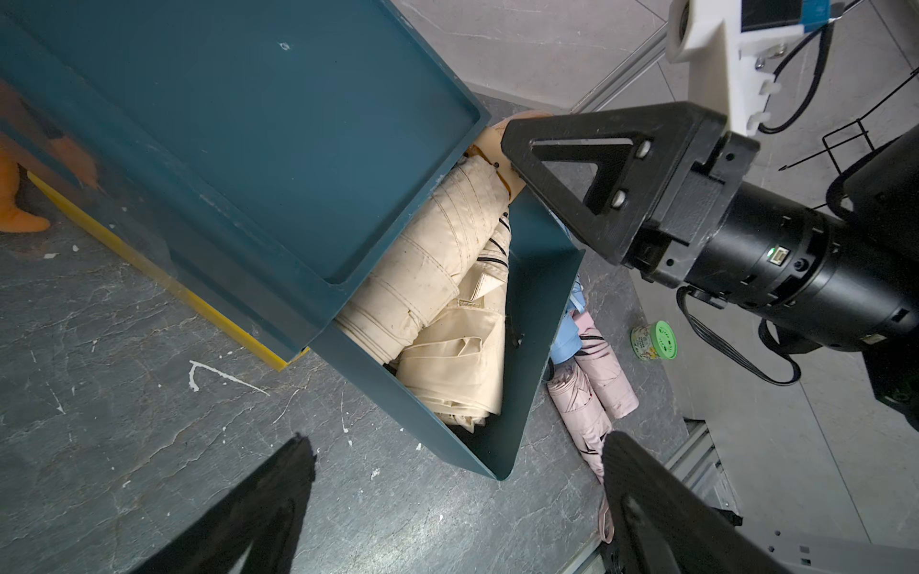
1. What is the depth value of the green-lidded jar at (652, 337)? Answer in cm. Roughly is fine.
62
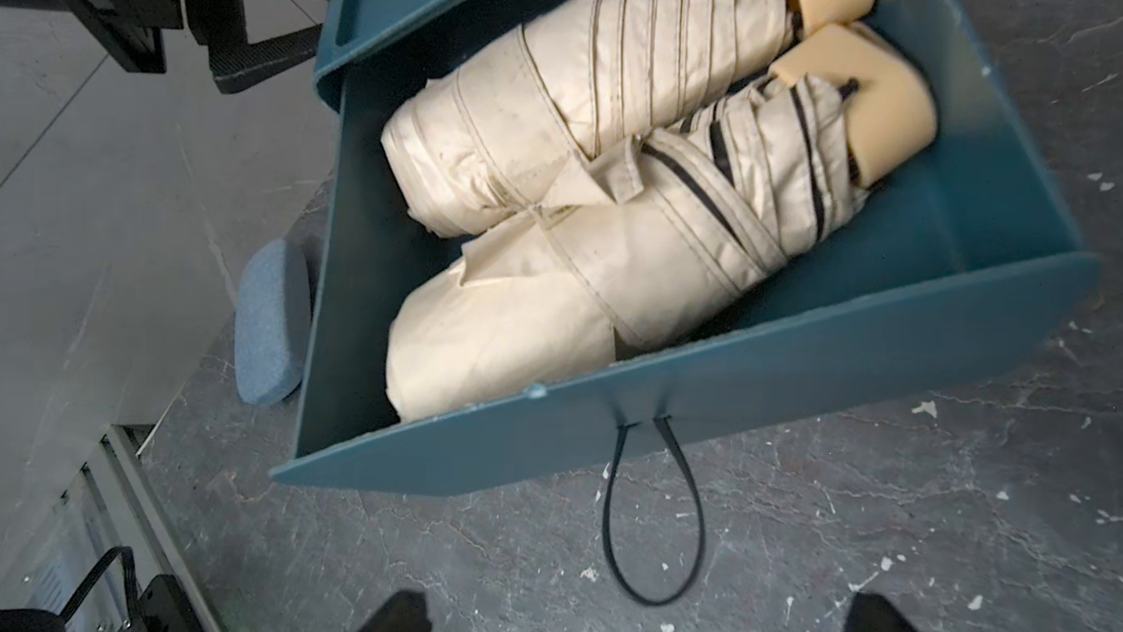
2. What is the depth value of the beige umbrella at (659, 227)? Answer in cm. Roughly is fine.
14
